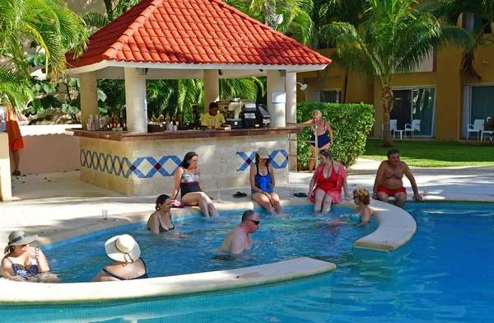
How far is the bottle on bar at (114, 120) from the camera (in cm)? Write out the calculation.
Opposite edges: (113, 112), (113, 127)
True size ≈ 37.8 cm
Size in the image = 127 − 112 = 15 px
Focal length ≈ 610 px
Distance from the camera = focal length × true size / size in the image = 610 × 37.8 / 15 = 1537.2 cm
